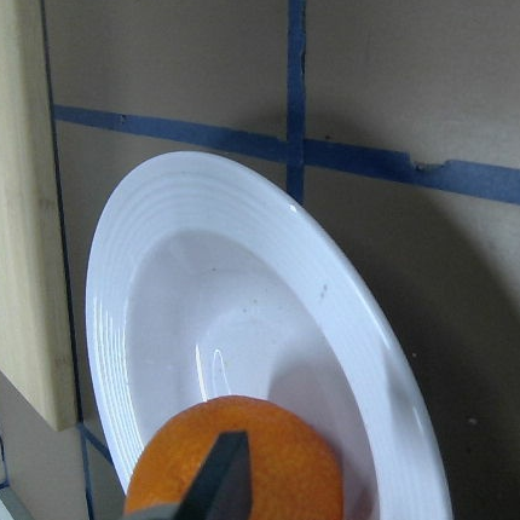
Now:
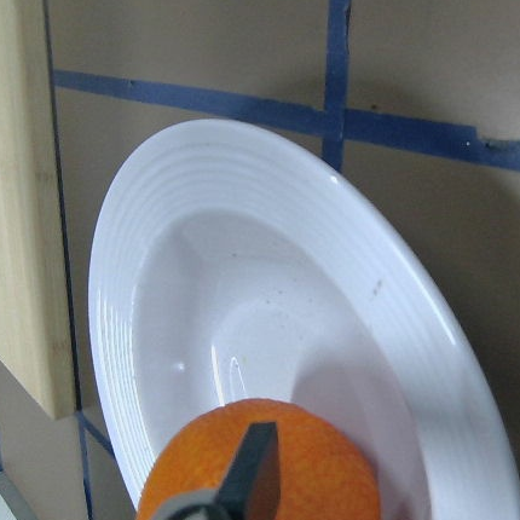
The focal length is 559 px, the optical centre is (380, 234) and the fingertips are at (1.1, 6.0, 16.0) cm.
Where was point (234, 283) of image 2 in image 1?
[214, 294]
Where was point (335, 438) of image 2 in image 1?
[300, 428]
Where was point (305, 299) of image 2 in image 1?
[276, 307]
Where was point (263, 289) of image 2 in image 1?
[240, 299]
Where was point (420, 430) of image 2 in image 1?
[367, 423]
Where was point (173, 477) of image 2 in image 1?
[157, 461]
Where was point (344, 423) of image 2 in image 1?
[313, 417]
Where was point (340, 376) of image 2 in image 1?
[308, 374]
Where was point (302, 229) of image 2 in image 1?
[266, 245]
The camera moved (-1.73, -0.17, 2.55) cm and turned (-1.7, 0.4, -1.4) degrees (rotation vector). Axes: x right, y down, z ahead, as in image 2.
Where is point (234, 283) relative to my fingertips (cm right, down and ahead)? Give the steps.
Match in image 1: (214, 294)
Lens distortion: small
Corrected for the turn = (214, 294) rotated by (1.7, -0.4, 1.4) degrees = (209, 273)
Disparity in x = 209 − 234 = -25 px
Pixels from centre = 209 − 380 = -171 px
Depth = (focal length × move right − pixels from centre × move ahead) / disparity = (559 × (-1.73) − (-171) × 2.55) / (-25) = (-967.07 − (-436.05)) / (-25) = -531.02 / (-25) = 21.2 cm
Right of the camera = (x − centre x) × depth / focal length = (234 − 380) × 21.2 / 559 = -5.5 cm
Down from the camera = (y − centre y) × depth / focal length = (283 − 234) × 21.2 / 559 = 1.9 cm
Offset = (right, down, depth) − fingertips = (-5.5, 1.9, 21.2) − (1.1, 6.0, 16.0) = (-6.6, -4.1, 5.2) cm
Between the fingers? no
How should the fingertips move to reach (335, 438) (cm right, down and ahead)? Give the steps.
Match in image 1: (300, 428)
Lens distortion: small
Corrected for the turn = (300, 428) rotated by (1.7, -0.4, 1.4) degrees = (292, 408)
Disparity in x = 292 − 335 = -43 px
Pixels from centre = 292 − 380 = -88 px
Depth = (focal length × move right − pixels from centre × move ahead) / disparity = (559 × (-1.73) − (-88) × 2.55) / (-43) = (-967.07 − (-224.4)) / (-43) = -742.67 / (-43) = 17.3 cm
Right of the camera = (x − centre x) × depth / focal length = (335 − 380) × 17.3 / 559 = -1.4 cm
Down from the camera = (y − centre y) × depth / focal length = (438 − 234) × 17.3 / 559 = 6.3 cm
Offset = (right, down, depth) − fingertips = (-1.4, 6.3, 17.3) − (1.1, 6.0, 16.0) = (-2.5, 0.3, 1.3) cm
Between the fingers? maybe
